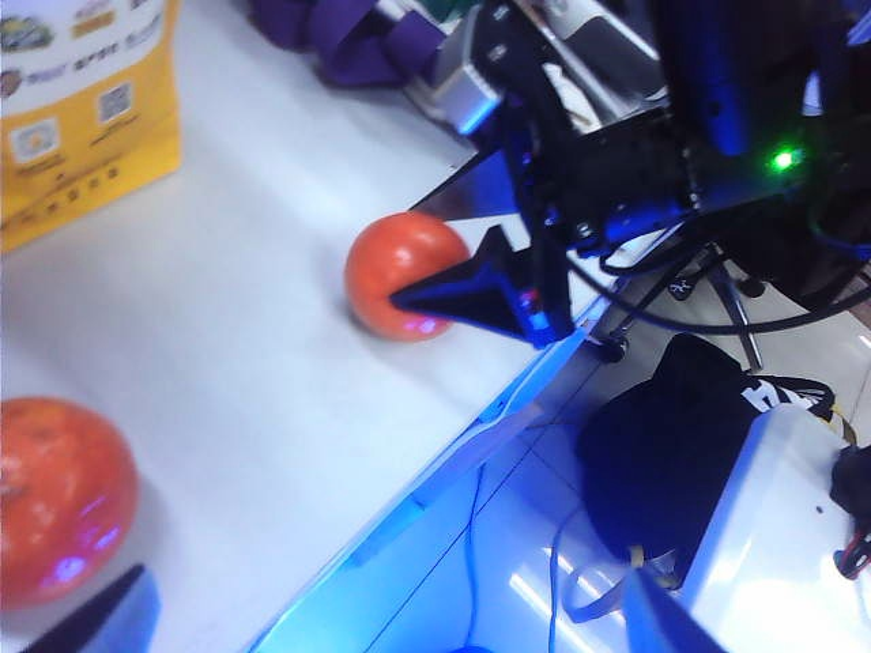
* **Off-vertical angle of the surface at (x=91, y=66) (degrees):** 3°
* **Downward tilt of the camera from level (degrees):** 52°
